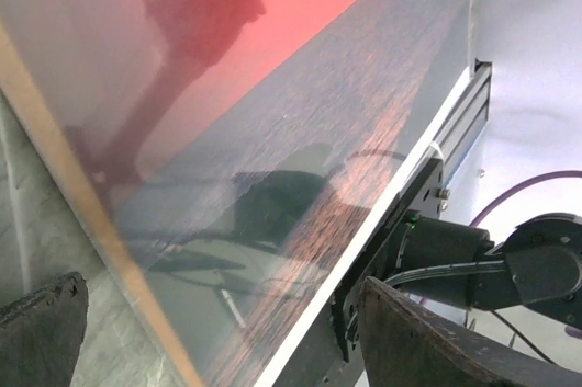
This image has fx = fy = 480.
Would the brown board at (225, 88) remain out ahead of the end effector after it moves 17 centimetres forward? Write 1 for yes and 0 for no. 0
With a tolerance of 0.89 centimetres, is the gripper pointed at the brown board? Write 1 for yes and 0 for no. 0
